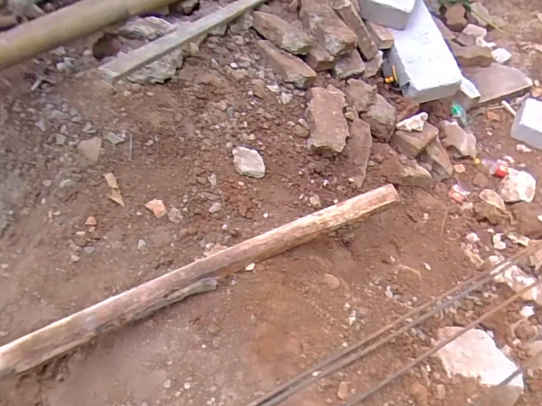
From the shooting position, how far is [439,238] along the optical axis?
141.8 centimetres

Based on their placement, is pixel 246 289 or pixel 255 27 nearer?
pixel 246 289

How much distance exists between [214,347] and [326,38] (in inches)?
41.80

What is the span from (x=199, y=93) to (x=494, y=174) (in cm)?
139.4

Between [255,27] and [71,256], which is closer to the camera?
[71,256]

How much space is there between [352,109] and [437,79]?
0.460m

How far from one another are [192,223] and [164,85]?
1.310 ft

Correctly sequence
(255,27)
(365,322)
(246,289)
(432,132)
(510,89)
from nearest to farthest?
(246,289)
(365,322)
(255,27)
(432,132)
(510,89)

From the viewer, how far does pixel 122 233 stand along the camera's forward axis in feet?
3.093

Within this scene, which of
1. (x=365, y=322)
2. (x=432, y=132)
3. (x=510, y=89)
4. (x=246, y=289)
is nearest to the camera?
(x=246, y=289)

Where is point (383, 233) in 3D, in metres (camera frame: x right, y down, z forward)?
(0.368, 0.101, 1.298)

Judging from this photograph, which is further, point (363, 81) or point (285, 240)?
point (363, 81)

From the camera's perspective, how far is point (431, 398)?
965mm

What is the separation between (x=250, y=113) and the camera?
3.791 feet

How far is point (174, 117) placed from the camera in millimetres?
1049

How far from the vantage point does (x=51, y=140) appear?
1024mm

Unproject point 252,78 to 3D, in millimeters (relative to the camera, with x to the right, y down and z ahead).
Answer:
(-55, -383, 1217)

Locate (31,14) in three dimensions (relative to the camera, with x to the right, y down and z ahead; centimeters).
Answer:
(-132.3, -104.2, 219.4)

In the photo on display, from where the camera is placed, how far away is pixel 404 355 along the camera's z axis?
3.331ft

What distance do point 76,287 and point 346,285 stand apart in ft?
2.189

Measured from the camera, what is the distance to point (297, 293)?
3.035 feet

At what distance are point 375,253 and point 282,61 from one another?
0.686 meters

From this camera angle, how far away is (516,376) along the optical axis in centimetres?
106.7
